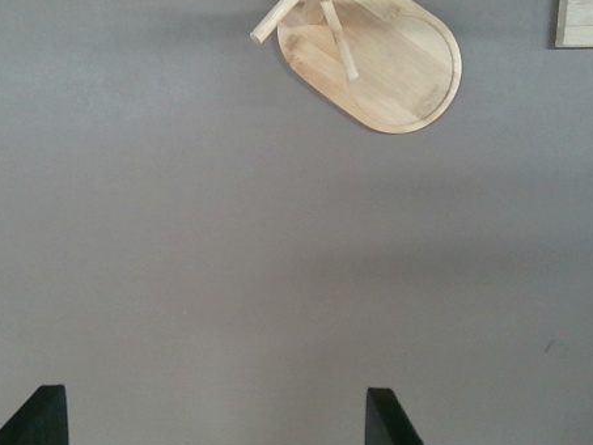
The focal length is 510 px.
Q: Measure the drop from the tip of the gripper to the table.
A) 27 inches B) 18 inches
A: B
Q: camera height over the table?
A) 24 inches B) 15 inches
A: A
